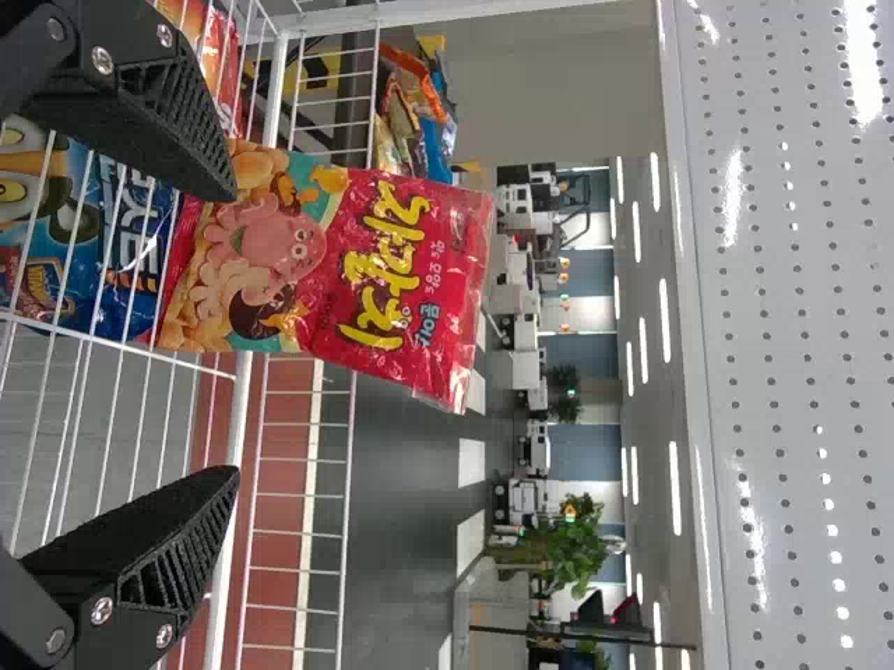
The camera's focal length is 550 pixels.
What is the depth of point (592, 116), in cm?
214.2
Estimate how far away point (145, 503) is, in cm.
13.1
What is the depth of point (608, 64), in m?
1.90
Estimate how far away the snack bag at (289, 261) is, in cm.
38.6
